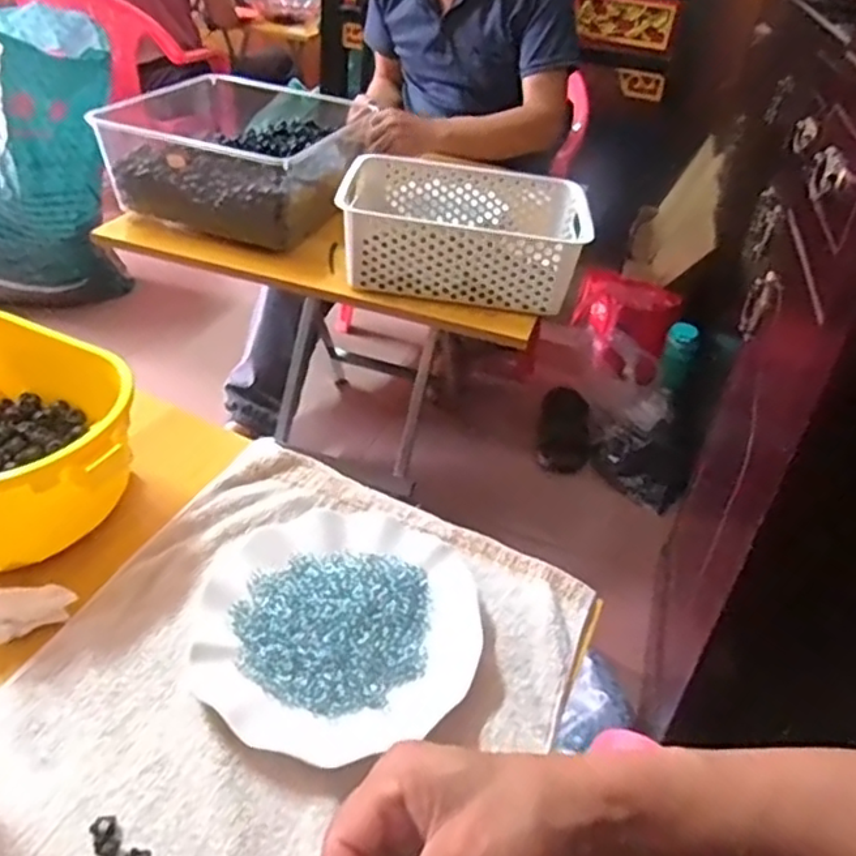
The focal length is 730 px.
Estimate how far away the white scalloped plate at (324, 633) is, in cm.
48.9
